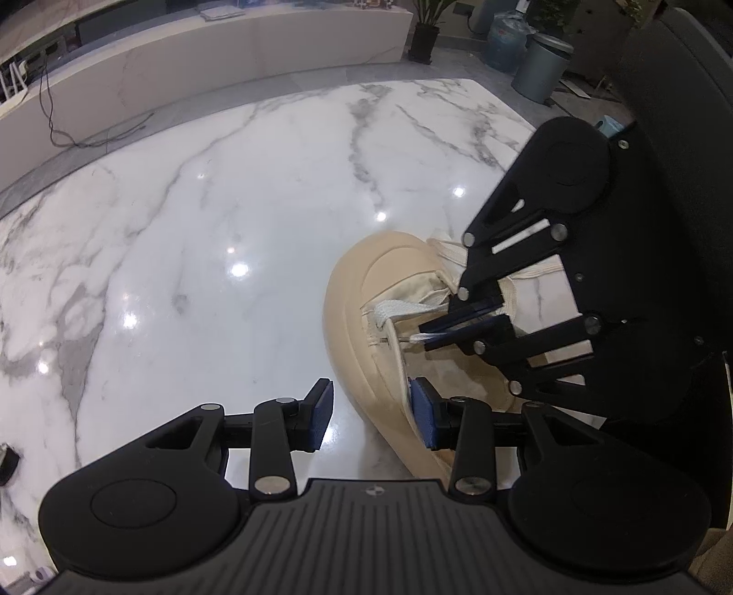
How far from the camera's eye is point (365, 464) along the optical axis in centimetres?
23.0

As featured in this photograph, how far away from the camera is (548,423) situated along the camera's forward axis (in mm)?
87

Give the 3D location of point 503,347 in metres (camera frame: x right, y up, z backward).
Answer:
(0.061, -0.020, -0.152)

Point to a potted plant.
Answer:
[423, 27]

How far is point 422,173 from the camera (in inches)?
15.38

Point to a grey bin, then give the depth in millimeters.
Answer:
(541, 68), 1394 millimeters

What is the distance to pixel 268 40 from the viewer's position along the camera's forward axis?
1.02m

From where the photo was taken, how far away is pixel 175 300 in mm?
260

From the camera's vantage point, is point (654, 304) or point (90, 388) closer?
point (654, 304)

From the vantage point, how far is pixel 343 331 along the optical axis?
0.767ft

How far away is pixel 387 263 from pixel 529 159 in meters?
0.13

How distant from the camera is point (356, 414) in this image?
246mm

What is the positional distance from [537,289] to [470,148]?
23.4 centimetres

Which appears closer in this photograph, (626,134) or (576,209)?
(626,134)

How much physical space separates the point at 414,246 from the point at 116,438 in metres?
0.28

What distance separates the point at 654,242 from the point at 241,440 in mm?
155

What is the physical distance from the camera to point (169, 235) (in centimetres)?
28.7

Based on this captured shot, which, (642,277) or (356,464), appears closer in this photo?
(642,277)

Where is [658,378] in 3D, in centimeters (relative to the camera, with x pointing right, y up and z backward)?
(10.5, -2.7, -9.1)

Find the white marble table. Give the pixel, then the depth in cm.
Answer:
(206,238), 29.3 cm
